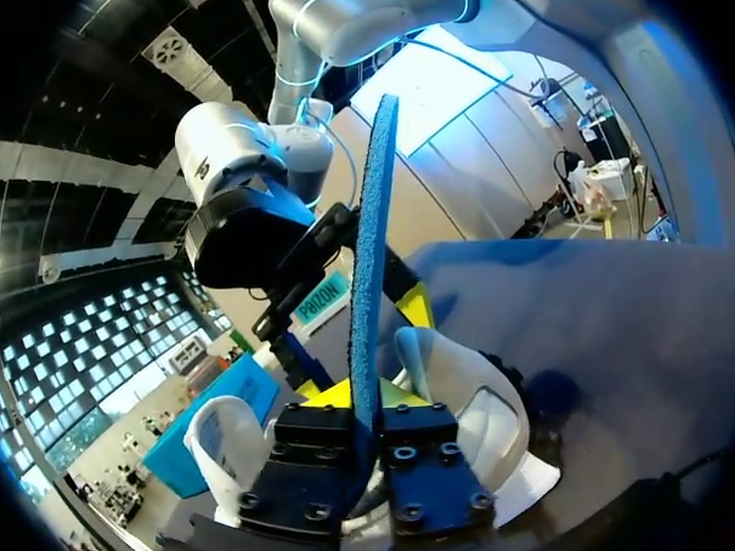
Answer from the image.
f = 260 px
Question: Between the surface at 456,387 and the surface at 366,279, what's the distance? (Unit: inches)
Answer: I'd say 2.5 in.

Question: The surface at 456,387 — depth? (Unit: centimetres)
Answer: Depth: 9.9 cm.

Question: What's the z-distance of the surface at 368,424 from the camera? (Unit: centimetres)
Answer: I'd say 7.6 cm.

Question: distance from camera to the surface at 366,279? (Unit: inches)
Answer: Roughly 3.2 in from the viewpoint.

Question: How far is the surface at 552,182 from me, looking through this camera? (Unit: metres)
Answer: It's roughly 1.968 m from the lens.

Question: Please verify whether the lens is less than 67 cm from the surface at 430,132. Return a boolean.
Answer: false

